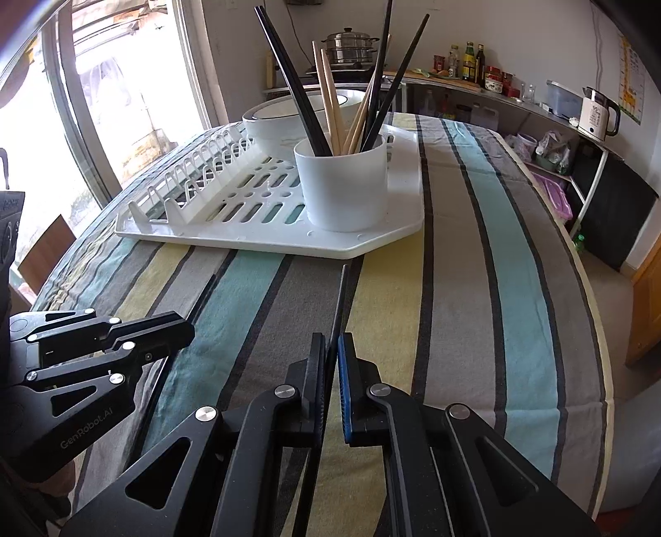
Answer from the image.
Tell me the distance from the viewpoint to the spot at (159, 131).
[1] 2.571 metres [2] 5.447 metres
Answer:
[1] 2.571 metres
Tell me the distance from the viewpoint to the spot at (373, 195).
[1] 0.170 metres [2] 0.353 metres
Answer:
[1] 0.170 metres
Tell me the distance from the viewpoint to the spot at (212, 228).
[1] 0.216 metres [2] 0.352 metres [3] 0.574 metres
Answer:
[1] 0.216 metres
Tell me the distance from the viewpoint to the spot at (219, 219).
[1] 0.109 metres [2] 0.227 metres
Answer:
[2] 0.227 metres
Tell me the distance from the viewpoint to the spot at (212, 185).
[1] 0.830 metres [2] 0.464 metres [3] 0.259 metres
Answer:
[3] 0.259 metres
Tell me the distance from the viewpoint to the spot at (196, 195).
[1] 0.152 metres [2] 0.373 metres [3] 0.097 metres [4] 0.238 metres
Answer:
[4] 0.238 metres
